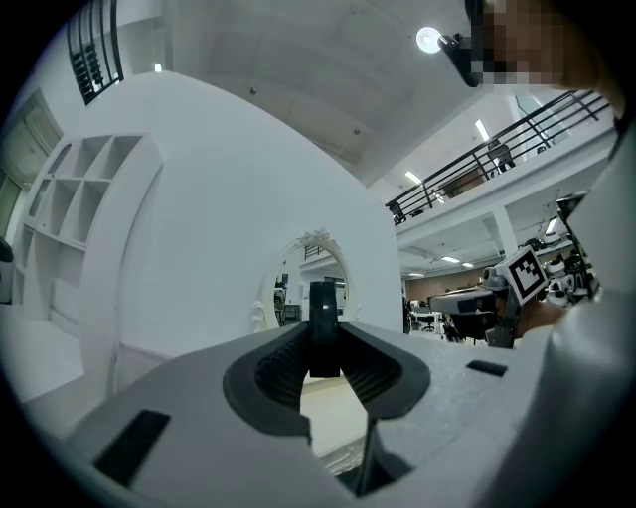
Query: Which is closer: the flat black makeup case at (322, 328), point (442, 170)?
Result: The flat black makeup case at (322, 328).
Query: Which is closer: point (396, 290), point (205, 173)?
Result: Point (205, 173).
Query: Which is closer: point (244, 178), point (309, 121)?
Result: Point (244, 178).
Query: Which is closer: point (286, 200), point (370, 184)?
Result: Point (286, 200).
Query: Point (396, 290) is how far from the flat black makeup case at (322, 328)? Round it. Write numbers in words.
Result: One hundred twenty-four centimetres.
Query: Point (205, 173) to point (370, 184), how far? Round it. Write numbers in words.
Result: Five hundred twenty-three centimetres.
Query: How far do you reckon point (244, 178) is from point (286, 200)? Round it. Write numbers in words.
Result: Thirty centimetres.
